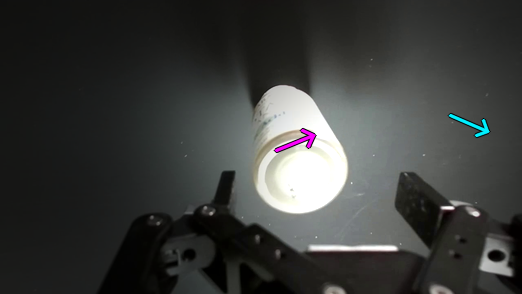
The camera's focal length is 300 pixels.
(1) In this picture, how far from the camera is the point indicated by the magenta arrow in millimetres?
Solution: about 151mm
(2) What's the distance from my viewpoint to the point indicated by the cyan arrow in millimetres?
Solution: about 271mm
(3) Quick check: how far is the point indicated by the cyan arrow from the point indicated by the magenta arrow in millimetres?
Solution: about 215mm
